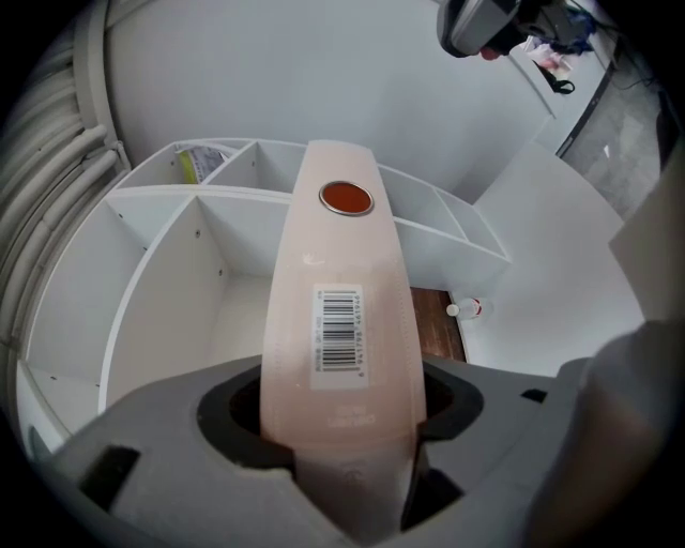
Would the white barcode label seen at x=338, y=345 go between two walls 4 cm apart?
Yes

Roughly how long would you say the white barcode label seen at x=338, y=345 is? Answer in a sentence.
I'd say 5.2 cm.

